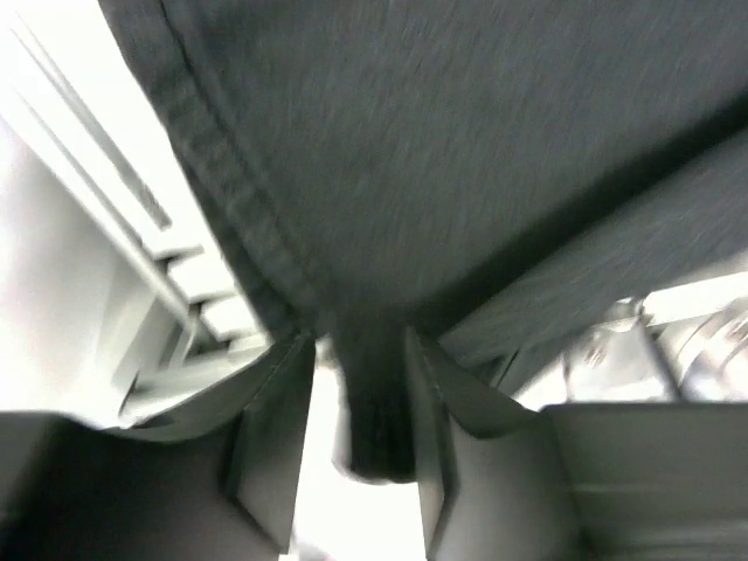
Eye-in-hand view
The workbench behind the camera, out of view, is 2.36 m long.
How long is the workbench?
2.36 m
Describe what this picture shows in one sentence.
Two dark gripper fingers are at a hanging piece of dark grey fabric, with a bright, blurry white and grey background behind it.
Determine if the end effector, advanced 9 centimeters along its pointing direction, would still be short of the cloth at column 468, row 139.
No.
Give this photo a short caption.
Gripper at dark grey fabric
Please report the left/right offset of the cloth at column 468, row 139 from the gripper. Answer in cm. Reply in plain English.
The left/right displacement of the cloth at column 468, row 139 relative to the tool tip is 3.5 centimeters right.
